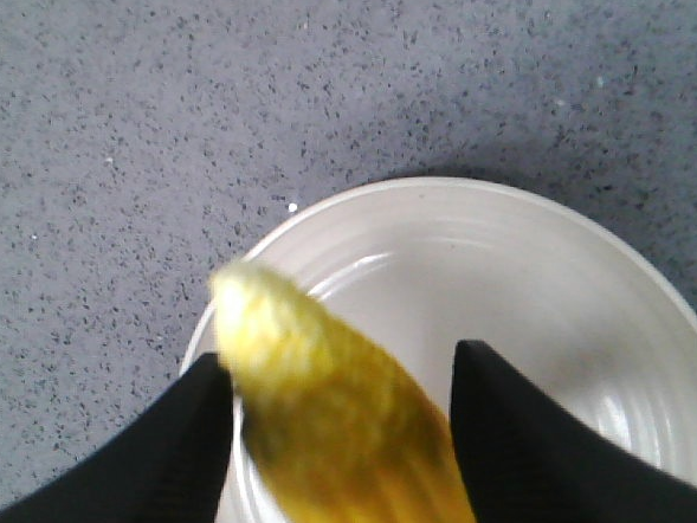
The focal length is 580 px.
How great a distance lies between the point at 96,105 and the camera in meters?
0.285

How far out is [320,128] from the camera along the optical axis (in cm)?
24.7

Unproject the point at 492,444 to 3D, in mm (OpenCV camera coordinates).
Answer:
(23, 30, 97)

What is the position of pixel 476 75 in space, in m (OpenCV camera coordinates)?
(0.051, -0.074, 0.231)

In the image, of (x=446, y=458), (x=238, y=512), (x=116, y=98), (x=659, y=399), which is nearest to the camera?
(x=446, y=458)

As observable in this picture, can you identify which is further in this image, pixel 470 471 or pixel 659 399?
pixel 659 399

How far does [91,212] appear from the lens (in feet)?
0.924

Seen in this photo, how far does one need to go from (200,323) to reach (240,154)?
0.252ft

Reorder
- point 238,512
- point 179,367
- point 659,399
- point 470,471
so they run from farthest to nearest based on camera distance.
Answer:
1. point 179,367
2. point 238,512
3. point 659,399
4. point 470,471

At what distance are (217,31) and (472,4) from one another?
11.6 cm

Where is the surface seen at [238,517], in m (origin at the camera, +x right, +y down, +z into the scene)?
(-0.043, 0.101, 0.238)

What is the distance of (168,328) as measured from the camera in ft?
0.869

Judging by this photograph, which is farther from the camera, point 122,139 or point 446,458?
point 122,139

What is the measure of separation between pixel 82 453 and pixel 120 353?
5.0 cm

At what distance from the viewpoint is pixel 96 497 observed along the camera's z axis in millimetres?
69

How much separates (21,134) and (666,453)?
315mm

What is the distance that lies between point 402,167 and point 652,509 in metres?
0.183

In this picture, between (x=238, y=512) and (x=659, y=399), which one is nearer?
(x=659, y=399)

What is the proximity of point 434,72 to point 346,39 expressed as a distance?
0.042m

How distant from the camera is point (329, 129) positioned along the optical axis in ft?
0.806

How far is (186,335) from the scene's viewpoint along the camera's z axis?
261 millimetres

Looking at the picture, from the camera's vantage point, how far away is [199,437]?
0.309 ft

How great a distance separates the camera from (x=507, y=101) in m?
0.228
